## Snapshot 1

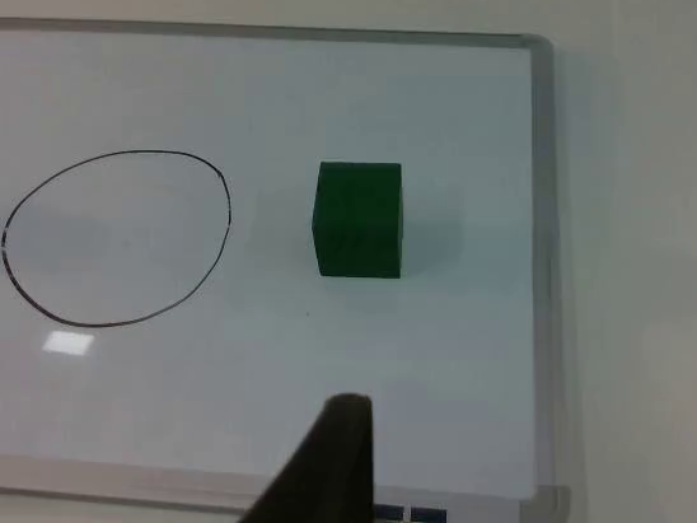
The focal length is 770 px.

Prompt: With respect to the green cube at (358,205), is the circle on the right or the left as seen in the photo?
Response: Left

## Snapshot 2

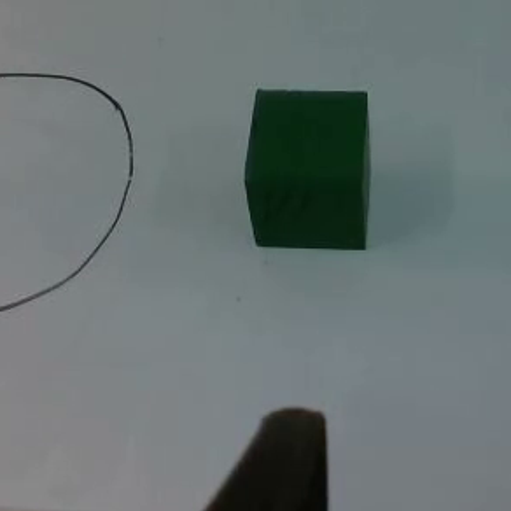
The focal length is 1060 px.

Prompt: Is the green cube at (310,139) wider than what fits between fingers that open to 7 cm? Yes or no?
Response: No

